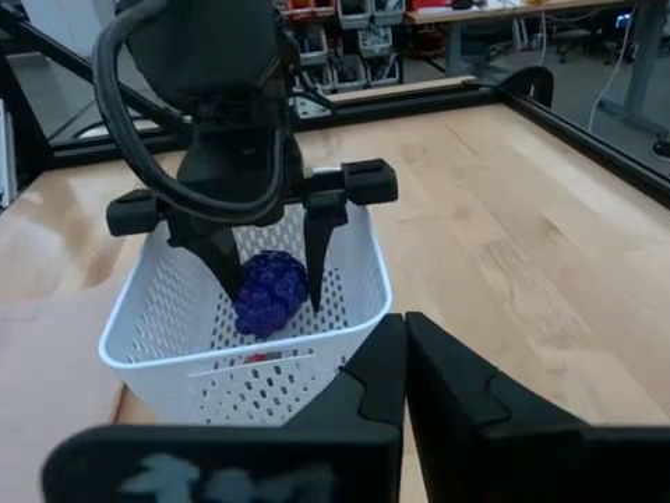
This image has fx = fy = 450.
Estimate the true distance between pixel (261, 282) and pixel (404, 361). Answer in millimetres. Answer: 260 mm.
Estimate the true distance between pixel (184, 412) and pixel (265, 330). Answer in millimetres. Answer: 93 mm.
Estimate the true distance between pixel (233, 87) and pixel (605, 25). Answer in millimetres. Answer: 5494 mm.
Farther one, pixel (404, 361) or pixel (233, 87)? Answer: Pixel (233, 87).
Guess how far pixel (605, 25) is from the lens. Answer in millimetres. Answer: 4392 mm.
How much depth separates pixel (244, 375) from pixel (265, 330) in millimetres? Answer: 92 mm.
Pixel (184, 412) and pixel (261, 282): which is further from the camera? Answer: Pixel (261, 282).
